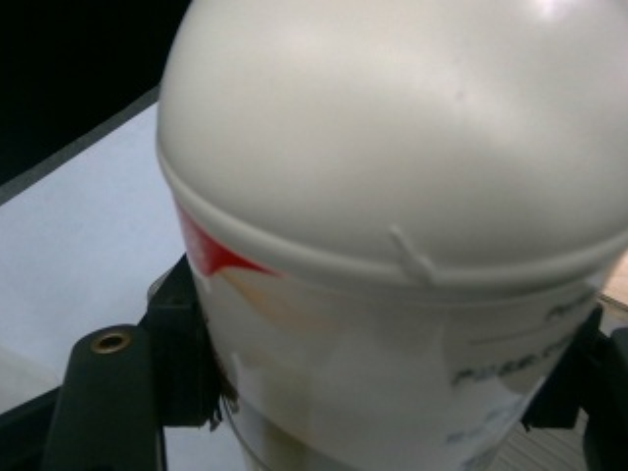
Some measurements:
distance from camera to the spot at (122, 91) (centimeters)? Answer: ~129.2cm
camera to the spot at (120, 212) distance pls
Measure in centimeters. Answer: ~39.2cm
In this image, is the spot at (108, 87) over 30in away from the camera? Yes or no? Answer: yes
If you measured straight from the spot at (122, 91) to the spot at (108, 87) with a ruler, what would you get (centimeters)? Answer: ~4.8cm
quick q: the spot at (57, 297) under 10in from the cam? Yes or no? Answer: no
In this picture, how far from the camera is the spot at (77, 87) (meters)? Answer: ~1.174m
